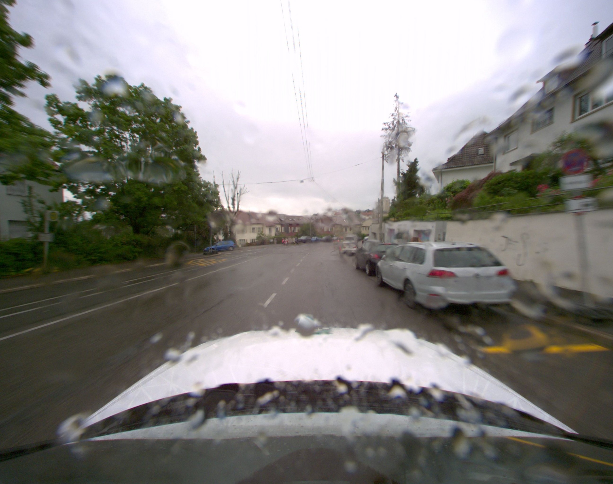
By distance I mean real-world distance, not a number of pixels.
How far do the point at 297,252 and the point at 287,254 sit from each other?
4.12 m

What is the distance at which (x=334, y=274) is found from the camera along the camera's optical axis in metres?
10.4

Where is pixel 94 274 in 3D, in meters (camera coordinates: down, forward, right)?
(1.34, 9.35, -8.84)

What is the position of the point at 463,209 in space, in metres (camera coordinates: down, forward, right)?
(-1.45, 10.80, 7.18)

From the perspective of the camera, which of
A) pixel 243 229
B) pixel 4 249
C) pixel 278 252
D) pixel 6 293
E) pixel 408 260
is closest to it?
pixel 408 260

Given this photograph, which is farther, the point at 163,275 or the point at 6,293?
the point at 163,275

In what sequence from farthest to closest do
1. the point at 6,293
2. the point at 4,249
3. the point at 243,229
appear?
the point at 243,229 → the point at 4,249 → the point at 6,293

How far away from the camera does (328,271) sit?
11600 millimetres

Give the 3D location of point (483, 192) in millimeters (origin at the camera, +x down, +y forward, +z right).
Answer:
(-2112, 10223, 7700)

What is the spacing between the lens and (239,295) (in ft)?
21.4

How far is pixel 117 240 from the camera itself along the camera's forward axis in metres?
13.0

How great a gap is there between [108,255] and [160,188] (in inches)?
197

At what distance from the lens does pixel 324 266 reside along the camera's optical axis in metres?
13.6

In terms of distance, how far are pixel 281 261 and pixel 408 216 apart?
10.8 m

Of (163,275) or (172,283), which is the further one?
(163,275)

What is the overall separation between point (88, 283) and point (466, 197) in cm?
1794

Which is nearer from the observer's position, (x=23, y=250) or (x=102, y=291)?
(x=102, y=291)

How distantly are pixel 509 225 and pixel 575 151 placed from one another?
4944 mm

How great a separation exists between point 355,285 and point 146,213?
1728 cm

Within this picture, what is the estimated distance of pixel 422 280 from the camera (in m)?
4.59

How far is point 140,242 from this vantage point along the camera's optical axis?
14.4 meters

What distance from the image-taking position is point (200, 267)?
40.7ft

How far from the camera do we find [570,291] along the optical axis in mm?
5521
